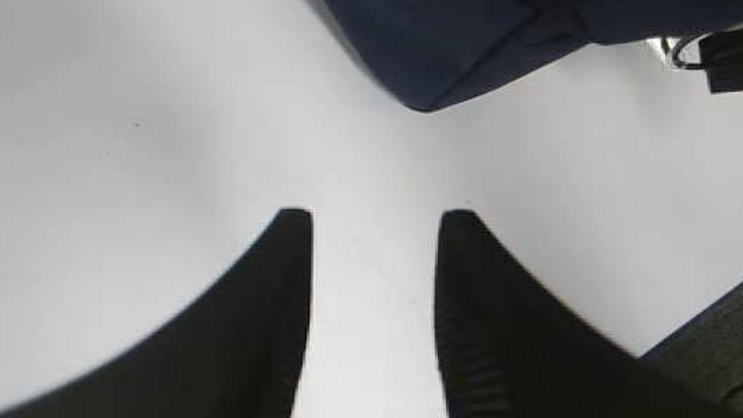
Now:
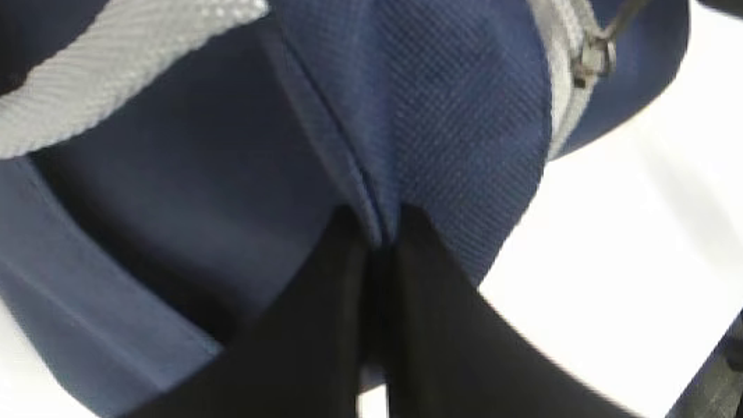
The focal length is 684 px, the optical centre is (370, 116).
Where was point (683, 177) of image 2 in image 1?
out of view
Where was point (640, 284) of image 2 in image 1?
out of view
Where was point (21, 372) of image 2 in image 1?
[329, 78]
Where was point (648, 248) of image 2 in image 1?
out of view
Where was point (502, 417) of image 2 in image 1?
on the gripper
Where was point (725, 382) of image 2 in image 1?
out of view
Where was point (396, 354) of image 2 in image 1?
on the gripper
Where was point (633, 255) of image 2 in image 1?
out of view
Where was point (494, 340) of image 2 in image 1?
on the gripper
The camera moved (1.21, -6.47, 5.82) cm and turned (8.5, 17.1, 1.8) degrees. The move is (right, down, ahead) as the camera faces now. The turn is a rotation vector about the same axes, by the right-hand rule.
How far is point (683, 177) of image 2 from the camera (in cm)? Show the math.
In image 1: out of view, so can't triangulate
Depth ≈ 48.9 cm
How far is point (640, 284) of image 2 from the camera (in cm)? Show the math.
In image 1: out of view, so can't triangulate
Depth ≈ 43.8 cm
